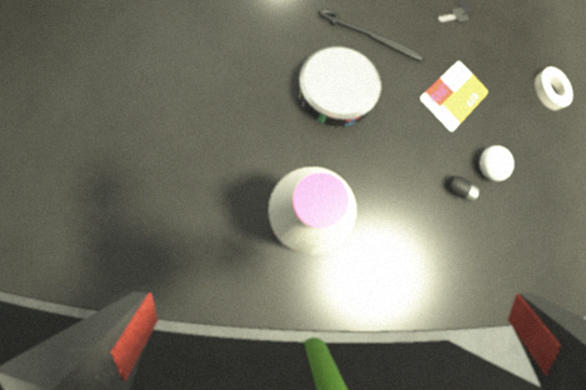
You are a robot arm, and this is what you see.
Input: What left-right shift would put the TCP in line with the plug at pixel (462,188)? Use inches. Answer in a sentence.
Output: To line the gripper up with the plug at pixel (462,188), it needs to move 6.3 inches right.
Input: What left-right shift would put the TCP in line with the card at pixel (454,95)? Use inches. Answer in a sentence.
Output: To line the gripper up with the card at pixel (454,95), it needs to move 6.6 inches right.
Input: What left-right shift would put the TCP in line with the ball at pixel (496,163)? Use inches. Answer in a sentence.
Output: To line the gripper up with the ball at pixel (496,163), it needs to move 7.8 inches right.
